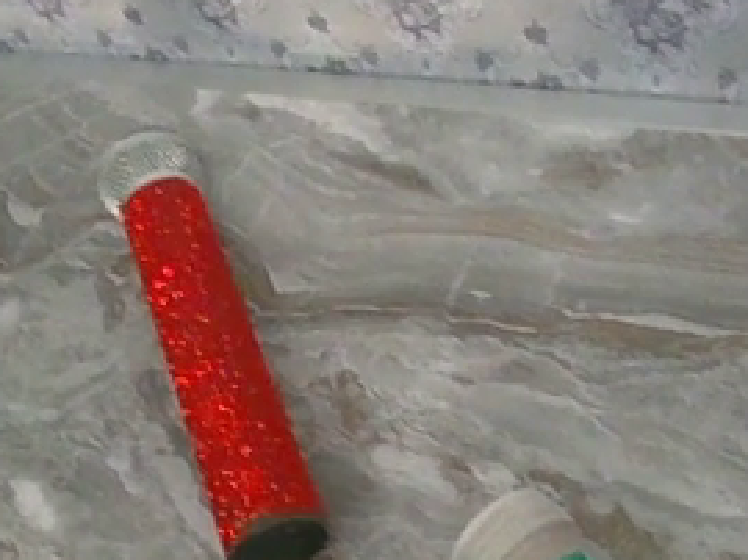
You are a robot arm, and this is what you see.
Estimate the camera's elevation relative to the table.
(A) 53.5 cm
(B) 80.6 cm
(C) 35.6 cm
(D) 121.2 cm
C
